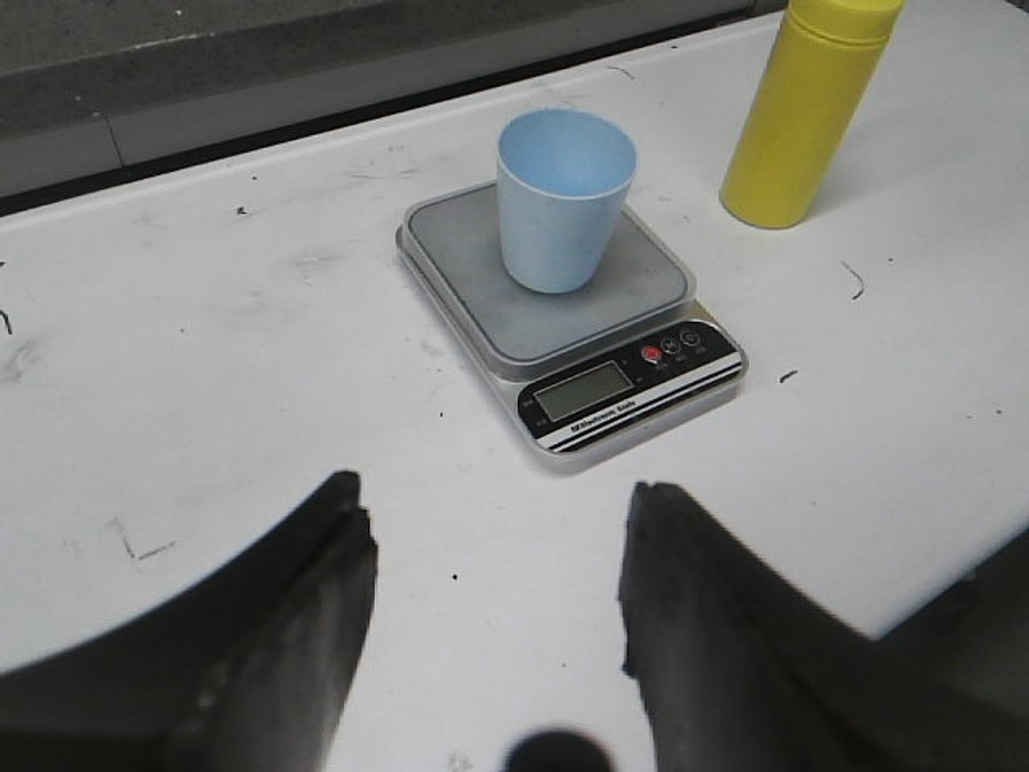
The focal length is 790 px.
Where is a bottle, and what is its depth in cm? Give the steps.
Position in the image: (830, 41)
Edges: (761, 82), (848, 123)
Size in pixels = sqrt((848 - 761)^2 + (123 - 82)^2) = 96 px
True size ≈ 6.1 cm
Distance = focal length * true size / size in pixels = 790 * 6.1 / 96 = 50.2 cm
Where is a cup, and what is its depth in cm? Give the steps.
Position in the image: (566, 161)
Edges: (524, 285), (581, 111)
Size in pixels = sqrt((581 - 524)^2 + (285 - 111)^2) = 183 px
True size ≈ 10.1 cm
Distance = focal length * true size / size in pixels = 790 * 10.1 / 183 = 43.6 cm
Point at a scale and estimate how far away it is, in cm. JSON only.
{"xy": [595, 369], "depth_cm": 44.6}
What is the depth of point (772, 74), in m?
0.50
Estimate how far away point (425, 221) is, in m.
0.49
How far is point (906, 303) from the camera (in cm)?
53.4
